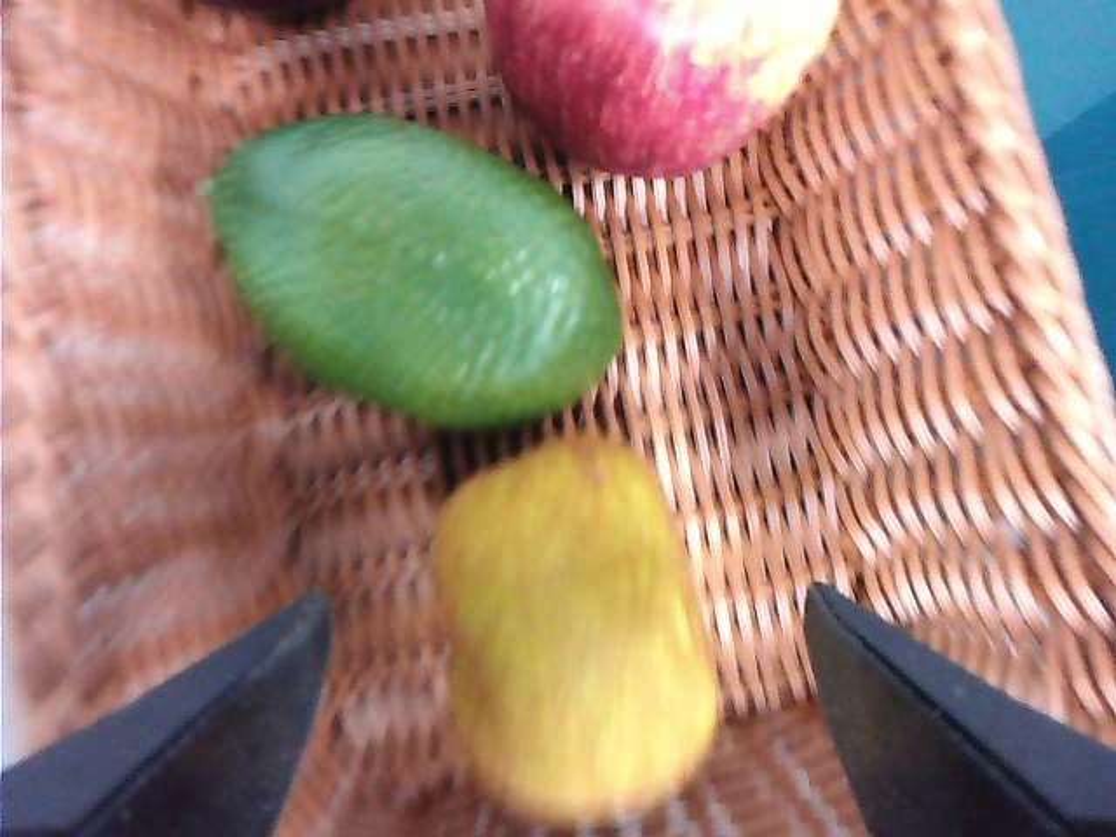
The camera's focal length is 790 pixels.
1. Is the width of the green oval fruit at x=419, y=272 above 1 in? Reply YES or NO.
YES.
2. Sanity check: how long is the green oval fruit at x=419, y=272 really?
3.5 in.
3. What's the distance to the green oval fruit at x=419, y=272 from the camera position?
5.6 in.
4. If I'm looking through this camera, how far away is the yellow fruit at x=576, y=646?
5.5 in.
